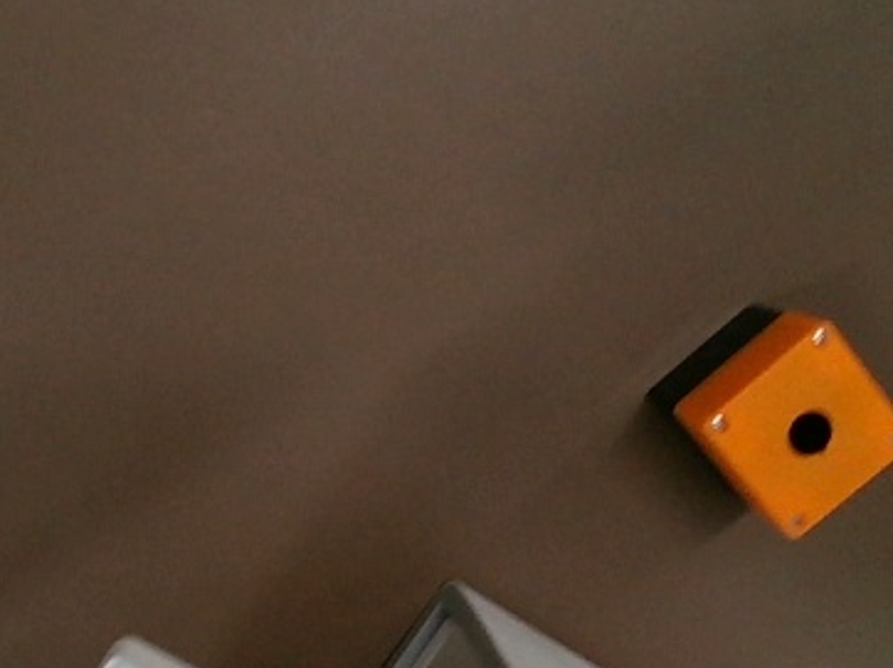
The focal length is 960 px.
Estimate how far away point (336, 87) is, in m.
0.441
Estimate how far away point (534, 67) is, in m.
0.446
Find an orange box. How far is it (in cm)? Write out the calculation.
Location: (793, 417)
Edge pixels: (737, 352), (855, 491)
Apparent span = sqrt((855 - 737)^2 + (491 - 352)^2) = 182 px
True span: about 8.5 cm
Depth = focal length * true span / apparent span = 960 * 8.5 / 182 = 44.8 cm
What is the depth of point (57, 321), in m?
0.457
